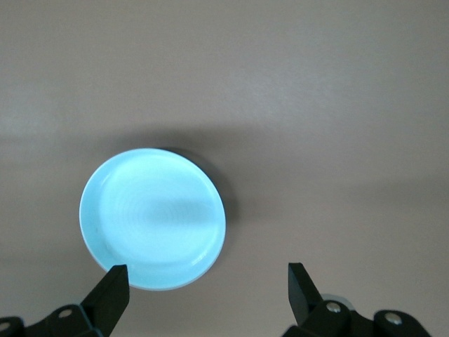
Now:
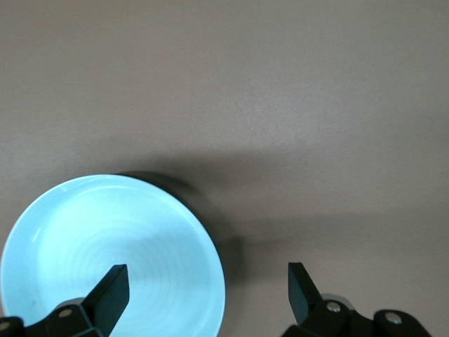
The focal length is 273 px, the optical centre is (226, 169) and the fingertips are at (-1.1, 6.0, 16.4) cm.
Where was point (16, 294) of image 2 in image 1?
[86, 222]
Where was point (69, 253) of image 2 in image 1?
[122, 199]
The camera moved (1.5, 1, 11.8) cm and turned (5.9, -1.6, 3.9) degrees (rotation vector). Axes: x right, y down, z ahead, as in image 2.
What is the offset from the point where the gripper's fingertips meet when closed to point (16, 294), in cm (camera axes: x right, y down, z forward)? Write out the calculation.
Match in image 1: (86, 222)
Lens distortion: small
Without the rotation = (86, 222) rotated by (-5.9, 1.6, -3.9) degrees = (97, 260)
Parallax in x = 97 - 16 = 81 px
Pixels from centre = 97 - 226 = -129 px
Depth = (focal length · move right - pixels from centre · move ahead) / parallax = (273 · 1.5 - (-129) · 11.8) / 81 = (409.5 - (-1522.2)) / 81 = 1931.7 / 81 = 23.8 cm
Right of the camera ≈ -18.5 cm
Down from the camera ≈ 11.0 cm
Offset = (right, down, depth) - fingertips = (-18.5, 11.0, 23.8) - (-1.1, 6.0, 16.4) = (-17.4, 5.0, 7.4) cm
Would closing now pinch that exact spot? no
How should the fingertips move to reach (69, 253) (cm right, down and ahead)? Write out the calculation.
Match in image 1: (122, 199)
Lens distortion: small
Without the rotation = (122, 199) rotated by (-5.9, 1.6, -3.9) degrees = (132, 234)
Parallax in x = 132 - 69 = 63 px
Pixels from centre = 132 - 226 = -94 px
Depth = (focal length · move right - pixels from centre · move ahead) / parallax = (273 · 1.5 - (-94) · 11.8) / 63 = (409.5 - (-1109.2)) / 63 = 1518.7 / 63 = 24.1 cm
Right of the camera ≈ -14.0 cm
Down from the camera ≈ 7.5 cm
Offset = (right, down, depth) - fingertips = (-14.0, 7.5, 24.1) - (-1.1, 6.0, 16.4) = (-12.9, 1.5, 7.7) cm
Would closing now pinch that exact spot? no
